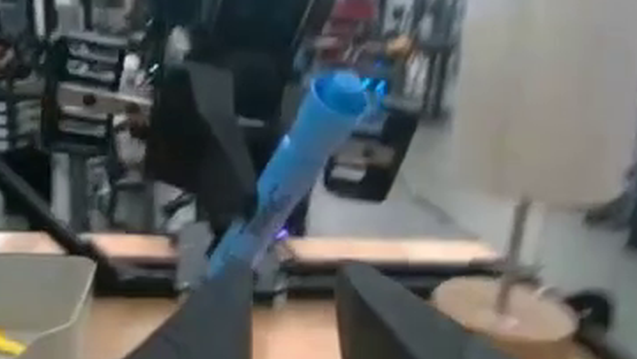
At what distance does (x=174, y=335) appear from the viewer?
7.1cm

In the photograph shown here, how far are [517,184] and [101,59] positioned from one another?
0.398 meters

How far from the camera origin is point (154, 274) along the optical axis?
26.92 inches

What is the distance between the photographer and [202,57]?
0.283 m

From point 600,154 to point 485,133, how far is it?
9.4 centimetres

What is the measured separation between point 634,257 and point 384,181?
3.649m

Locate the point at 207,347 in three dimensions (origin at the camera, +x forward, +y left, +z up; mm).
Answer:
(69, 14, -21)

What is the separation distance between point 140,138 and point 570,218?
399.0 cm

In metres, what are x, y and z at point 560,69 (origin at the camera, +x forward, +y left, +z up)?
(0.500, -0.193, 0.089)

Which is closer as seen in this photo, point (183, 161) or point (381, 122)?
point (183, 161)

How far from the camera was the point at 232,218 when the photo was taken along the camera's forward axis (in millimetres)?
225

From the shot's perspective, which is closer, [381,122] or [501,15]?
[381,122]

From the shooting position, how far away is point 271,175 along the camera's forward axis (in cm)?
20.4

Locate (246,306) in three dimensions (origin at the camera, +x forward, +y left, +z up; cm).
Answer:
(8.4, 1.1, -1.9)

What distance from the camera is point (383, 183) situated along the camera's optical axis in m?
0.343

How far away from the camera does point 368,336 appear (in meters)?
0.086

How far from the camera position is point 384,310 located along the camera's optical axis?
0.083 metres

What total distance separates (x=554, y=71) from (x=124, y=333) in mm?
481

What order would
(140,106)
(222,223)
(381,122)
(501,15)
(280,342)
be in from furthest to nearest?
(280,342) → (501,15) → (381,122) → (140,106) → (222,223)

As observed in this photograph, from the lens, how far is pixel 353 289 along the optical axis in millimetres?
93

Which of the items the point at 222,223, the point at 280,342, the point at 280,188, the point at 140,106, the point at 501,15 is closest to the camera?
the point at 280,188

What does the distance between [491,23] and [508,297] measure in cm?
29.4
